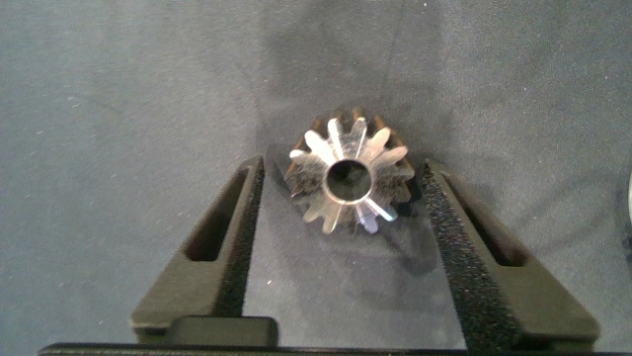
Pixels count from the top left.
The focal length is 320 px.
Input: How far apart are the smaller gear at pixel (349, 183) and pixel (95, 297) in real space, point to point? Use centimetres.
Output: 15.1
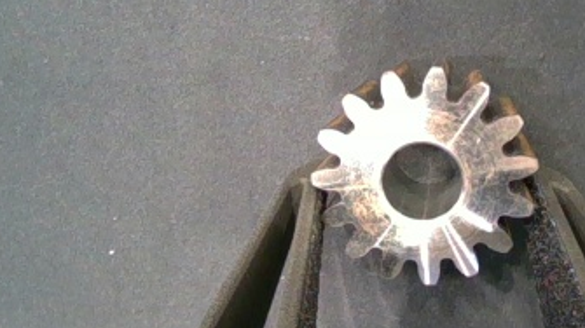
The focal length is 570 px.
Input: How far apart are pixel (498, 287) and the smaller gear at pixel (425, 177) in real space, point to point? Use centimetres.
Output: 3.5
